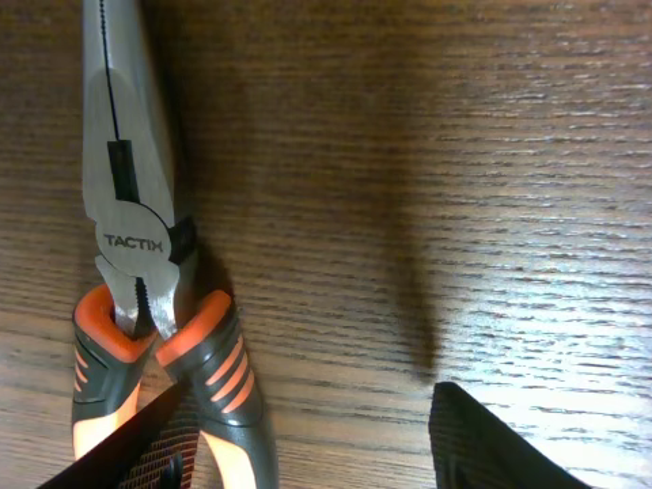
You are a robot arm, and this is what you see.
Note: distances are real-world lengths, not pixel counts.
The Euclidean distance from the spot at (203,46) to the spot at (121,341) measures 7 centimeters.
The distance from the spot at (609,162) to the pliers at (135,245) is 9 centimeters.
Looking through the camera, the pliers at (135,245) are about 9 centimeters away.
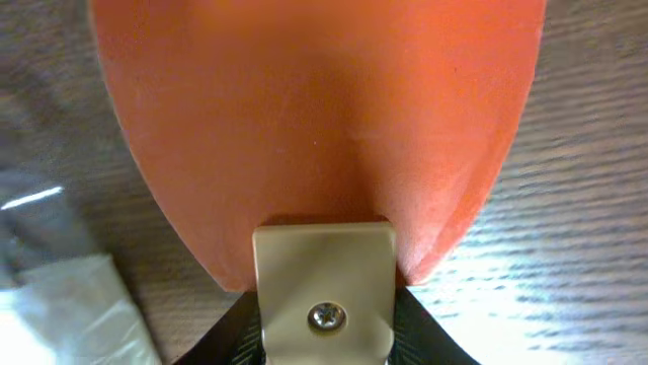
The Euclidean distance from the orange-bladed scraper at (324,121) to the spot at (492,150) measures 5 centimeters.
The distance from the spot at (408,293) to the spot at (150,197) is 8 centimeters.
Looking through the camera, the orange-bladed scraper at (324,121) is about 8 centimeters away.
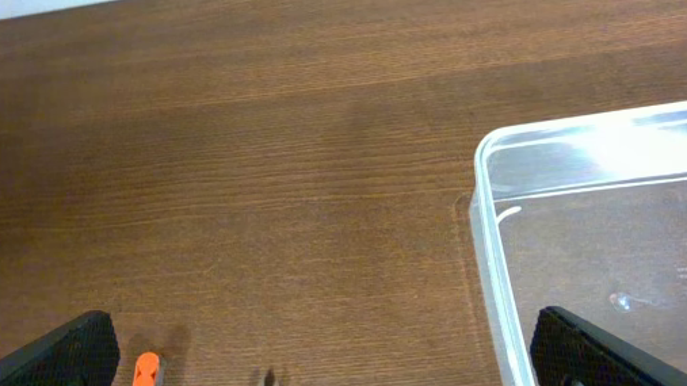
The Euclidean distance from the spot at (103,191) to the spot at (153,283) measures 10 centimeters.
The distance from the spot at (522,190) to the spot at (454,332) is 11 centimeters.
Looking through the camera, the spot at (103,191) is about 37 centimeters away.
